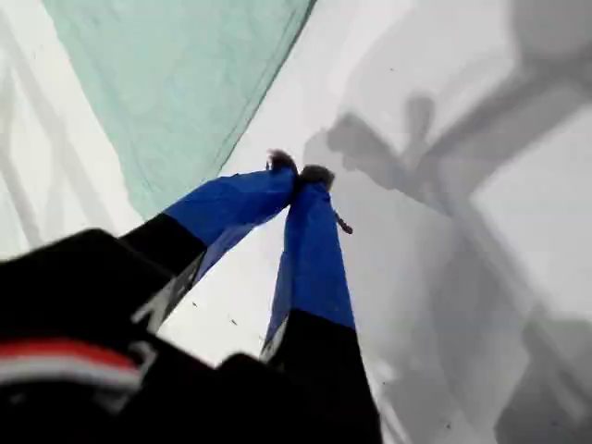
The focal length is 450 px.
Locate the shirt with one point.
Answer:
[177,83]

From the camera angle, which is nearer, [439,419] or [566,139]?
[566,139]

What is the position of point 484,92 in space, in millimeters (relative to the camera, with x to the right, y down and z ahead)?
(53, -36, 128)

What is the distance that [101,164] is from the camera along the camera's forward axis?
11.25 inches

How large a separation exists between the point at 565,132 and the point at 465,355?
7.4 cm

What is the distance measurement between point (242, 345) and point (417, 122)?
143 mm

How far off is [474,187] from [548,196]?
0.064ft

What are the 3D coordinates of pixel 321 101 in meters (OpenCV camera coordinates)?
(0.011, -0.045, 0.170)

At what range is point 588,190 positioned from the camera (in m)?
0.114

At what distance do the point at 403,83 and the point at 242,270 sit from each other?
114 mm

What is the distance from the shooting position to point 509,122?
0.125 metres

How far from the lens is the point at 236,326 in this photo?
0.752 ft

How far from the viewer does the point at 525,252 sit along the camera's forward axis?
12.8 centimetres

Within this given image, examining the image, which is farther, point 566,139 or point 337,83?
point 337,83

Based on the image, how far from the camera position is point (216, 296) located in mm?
235

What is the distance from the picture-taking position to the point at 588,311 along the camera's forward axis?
11.9 centimetres

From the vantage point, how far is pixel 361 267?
0.565 feet
